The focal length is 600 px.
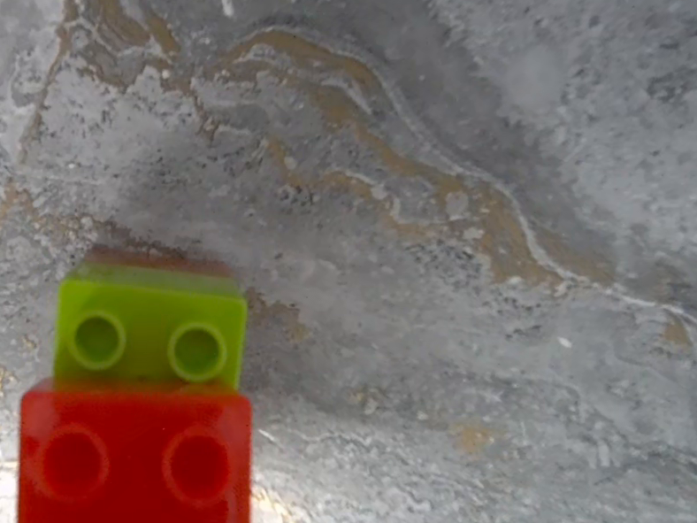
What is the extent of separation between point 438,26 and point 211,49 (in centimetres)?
4.8

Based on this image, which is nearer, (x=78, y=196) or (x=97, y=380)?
(x=97, y=380)

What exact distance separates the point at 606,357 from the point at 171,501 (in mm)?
112

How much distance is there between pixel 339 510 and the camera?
14.8 centimetres

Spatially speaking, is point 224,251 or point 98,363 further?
point 224,251

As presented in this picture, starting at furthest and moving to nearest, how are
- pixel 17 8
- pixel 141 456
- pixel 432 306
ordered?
pixel 432 306
pixel 17 8
pixel 141 456

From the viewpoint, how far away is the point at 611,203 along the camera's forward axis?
0.155 meters

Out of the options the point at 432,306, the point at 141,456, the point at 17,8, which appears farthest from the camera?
the point at 432,306

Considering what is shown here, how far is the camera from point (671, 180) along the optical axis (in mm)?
158

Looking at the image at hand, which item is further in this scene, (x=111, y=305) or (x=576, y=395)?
(x=576, y=395)

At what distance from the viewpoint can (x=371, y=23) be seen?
13.6 centimetres

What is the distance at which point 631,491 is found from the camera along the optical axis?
165mm

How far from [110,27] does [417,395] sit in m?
0.103

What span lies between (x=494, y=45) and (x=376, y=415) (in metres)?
0.079

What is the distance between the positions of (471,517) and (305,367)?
0.169ft

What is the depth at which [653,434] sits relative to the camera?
0.540 feet

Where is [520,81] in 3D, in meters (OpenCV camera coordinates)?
(0.033, -0.035, 0.146)

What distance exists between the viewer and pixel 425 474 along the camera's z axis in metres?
0.152

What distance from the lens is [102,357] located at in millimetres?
88

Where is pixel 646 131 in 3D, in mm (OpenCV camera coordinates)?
(58, -25, 155)

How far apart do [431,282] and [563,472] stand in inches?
2.04

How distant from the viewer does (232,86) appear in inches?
5.08

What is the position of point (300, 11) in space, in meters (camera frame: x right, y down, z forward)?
(-0.011, -0.050, 0.131)
